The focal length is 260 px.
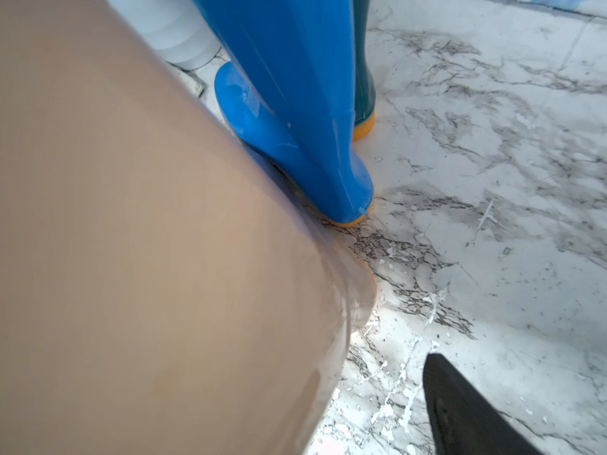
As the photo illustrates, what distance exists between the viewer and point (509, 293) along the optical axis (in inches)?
7.75

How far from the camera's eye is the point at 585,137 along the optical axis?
0.214 metres

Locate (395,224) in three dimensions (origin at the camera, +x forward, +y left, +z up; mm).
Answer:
(239, -90, 3)

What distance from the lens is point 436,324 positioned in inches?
8.09

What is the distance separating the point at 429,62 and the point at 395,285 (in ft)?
0.790

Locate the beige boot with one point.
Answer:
(116, 236)

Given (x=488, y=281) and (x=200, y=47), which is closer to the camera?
(x=488, y=281)

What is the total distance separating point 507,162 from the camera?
22.7 cm

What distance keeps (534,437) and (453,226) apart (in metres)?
0.152

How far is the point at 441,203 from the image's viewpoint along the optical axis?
0.233m

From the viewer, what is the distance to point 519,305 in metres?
0.193

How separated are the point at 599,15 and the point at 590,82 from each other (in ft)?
0.278

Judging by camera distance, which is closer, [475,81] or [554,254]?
[554,254]

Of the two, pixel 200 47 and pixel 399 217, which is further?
pixel 200 47

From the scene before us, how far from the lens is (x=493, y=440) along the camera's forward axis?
5.6 centimetres

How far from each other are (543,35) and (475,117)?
0.121 metres

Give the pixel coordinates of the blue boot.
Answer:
(305, 98)

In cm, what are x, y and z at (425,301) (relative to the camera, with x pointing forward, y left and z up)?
(21.3, -10.6, -5.9)

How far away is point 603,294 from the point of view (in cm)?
17.9
